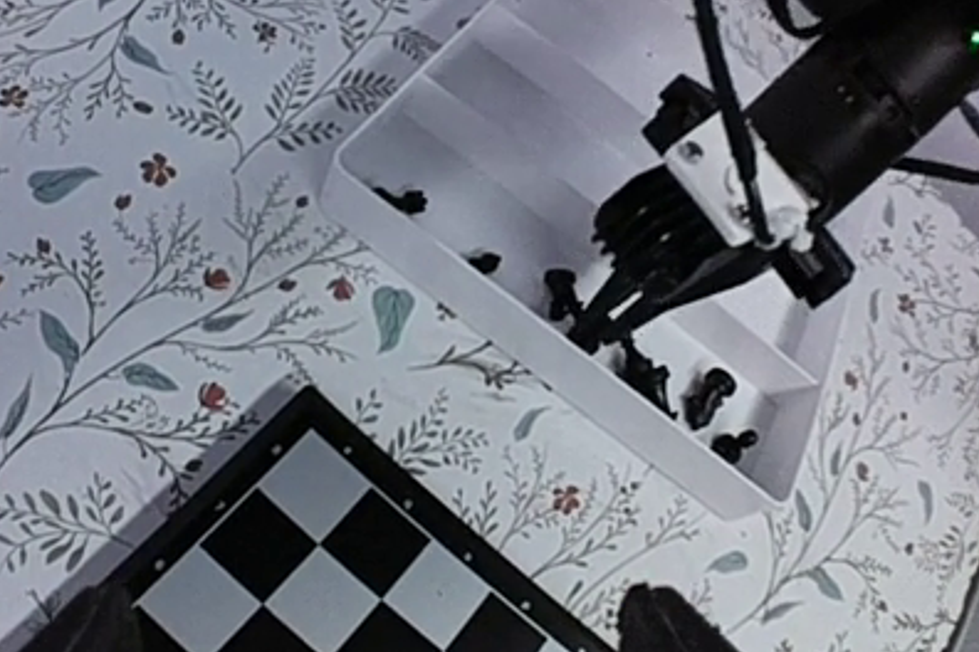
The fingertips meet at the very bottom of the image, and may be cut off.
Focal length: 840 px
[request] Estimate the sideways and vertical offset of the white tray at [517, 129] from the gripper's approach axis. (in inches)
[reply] right by 2.9 inches / down by 2.7 inches
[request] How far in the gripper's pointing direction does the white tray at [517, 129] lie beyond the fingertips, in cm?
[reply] 36.1 centimetres
